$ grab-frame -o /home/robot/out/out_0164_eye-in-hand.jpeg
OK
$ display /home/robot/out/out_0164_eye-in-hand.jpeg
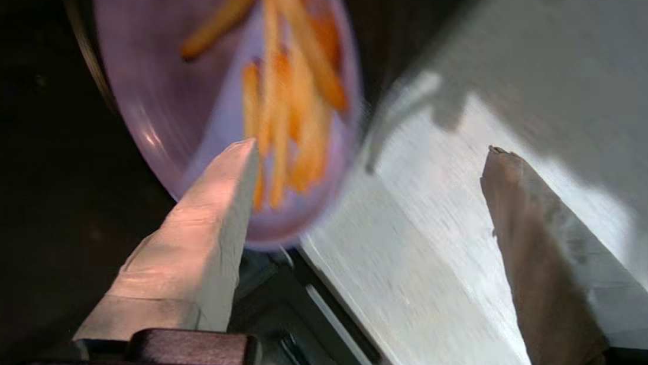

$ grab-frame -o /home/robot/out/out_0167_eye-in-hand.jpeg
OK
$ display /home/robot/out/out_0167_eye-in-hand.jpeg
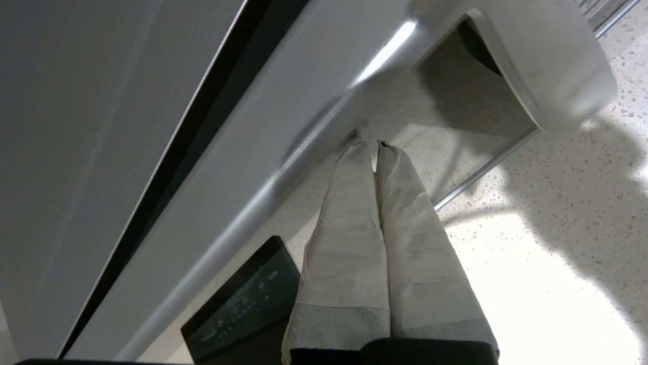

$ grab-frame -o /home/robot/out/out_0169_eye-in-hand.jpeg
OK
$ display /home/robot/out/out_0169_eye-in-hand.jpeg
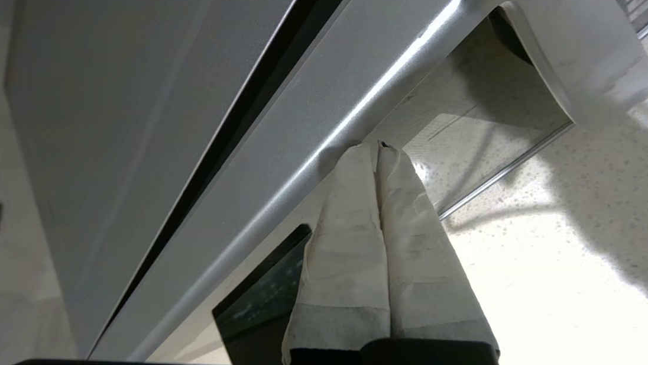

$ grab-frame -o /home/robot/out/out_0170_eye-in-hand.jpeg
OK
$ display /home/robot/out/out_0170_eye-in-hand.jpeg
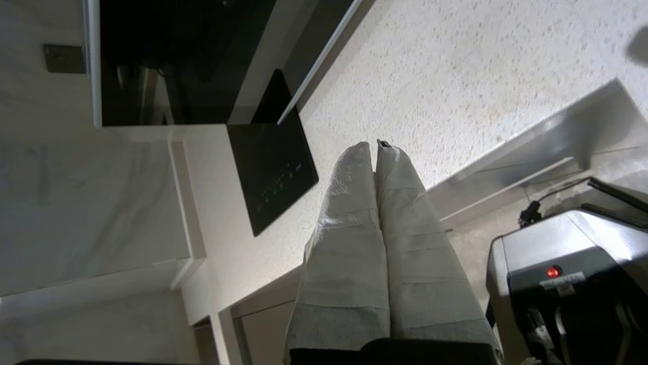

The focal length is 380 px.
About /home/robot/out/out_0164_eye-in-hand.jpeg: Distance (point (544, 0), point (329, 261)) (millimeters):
242
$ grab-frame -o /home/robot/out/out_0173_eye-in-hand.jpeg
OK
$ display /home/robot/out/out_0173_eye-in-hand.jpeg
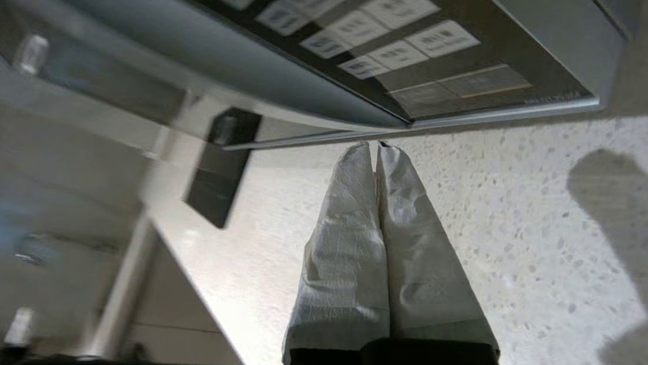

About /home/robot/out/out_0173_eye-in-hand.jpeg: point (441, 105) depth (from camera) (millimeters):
177
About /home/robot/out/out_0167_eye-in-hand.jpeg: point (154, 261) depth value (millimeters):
167
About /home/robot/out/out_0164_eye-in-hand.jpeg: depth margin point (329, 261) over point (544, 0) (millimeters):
160
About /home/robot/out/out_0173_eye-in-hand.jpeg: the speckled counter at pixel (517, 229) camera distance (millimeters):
171
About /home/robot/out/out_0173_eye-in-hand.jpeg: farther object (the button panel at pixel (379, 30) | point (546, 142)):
point (546, 142)
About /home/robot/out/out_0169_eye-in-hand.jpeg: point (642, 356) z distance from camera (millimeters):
284
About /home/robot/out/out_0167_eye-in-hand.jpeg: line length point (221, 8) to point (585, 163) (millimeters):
300
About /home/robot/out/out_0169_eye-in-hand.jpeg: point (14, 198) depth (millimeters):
652
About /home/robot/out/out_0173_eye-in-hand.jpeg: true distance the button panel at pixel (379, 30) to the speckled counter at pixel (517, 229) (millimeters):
110
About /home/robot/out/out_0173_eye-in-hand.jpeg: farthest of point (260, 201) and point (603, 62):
point (260, 201)
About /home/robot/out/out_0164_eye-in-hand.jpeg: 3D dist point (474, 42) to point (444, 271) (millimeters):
153
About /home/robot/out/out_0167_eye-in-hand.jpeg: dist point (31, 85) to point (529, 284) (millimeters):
392
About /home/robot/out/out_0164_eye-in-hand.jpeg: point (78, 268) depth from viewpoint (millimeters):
292
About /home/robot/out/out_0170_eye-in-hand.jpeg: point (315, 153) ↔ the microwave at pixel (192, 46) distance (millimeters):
234
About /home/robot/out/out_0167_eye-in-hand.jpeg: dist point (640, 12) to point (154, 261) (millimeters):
353
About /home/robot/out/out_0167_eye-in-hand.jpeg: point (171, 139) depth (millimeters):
138
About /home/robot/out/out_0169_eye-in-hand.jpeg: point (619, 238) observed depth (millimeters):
288
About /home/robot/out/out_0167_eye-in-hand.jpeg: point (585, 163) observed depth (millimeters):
293
